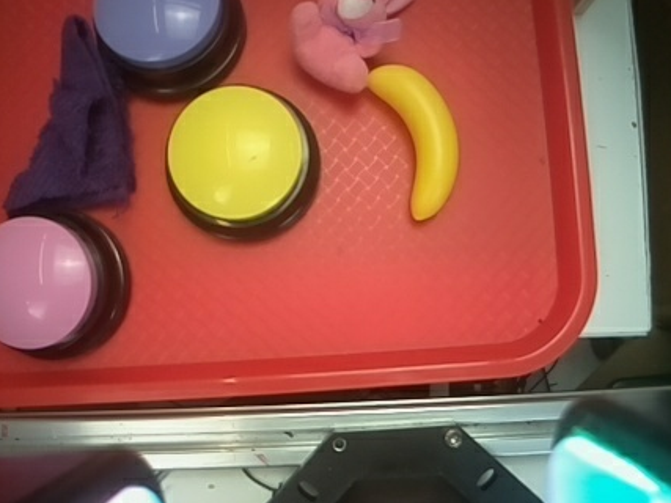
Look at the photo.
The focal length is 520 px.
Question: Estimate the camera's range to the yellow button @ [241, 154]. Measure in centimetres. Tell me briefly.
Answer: From the lens, the yellow button @ [241, 154] is about 29.0 cm away.

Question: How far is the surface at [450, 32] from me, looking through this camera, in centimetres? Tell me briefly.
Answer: Seen from the camera, the surface at [450, 32] lies at a depth of 33.2 cm.

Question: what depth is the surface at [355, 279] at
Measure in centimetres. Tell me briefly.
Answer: From the viewpoint of this photo, the surface at [355, 279] is 31.3 cm away.

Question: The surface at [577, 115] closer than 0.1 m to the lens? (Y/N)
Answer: N

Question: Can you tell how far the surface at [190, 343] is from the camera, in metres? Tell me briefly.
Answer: Relative to the camera, the surface at [190, 343] sits at a depth of 0.312 m.

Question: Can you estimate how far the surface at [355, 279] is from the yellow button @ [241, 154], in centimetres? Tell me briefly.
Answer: The distance of the yellow button @ [241, 154] from the surface at [355, 279] is about 9.7 cm.

